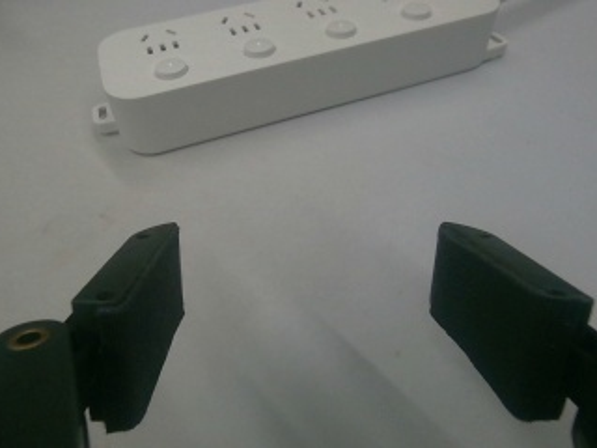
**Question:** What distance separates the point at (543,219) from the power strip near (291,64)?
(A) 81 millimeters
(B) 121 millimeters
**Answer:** B

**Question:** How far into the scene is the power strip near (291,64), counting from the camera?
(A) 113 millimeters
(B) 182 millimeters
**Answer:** B

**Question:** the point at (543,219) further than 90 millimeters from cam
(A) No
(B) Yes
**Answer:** B

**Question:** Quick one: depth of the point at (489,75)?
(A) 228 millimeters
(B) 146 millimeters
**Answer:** A

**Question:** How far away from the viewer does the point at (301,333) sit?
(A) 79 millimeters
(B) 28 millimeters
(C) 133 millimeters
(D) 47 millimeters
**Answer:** C

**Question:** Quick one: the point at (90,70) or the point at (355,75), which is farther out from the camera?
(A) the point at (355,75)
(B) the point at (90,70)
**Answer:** B

